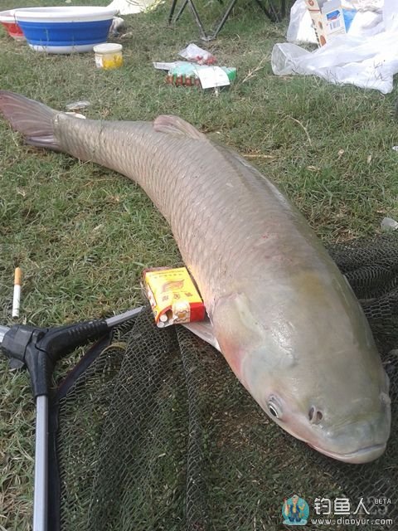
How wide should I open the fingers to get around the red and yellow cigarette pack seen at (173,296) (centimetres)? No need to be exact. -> roughly 6 centimetres
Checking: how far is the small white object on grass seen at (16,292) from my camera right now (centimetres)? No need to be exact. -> roughly 106 centimetres
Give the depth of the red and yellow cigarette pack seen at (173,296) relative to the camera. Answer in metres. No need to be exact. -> roughly 0.96 metres
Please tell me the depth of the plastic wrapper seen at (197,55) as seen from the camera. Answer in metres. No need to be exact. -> roughly 2.08 metres
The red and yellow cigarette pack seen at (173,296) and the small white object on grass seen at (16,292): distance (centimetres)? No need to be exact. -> roughly 24 centimetres
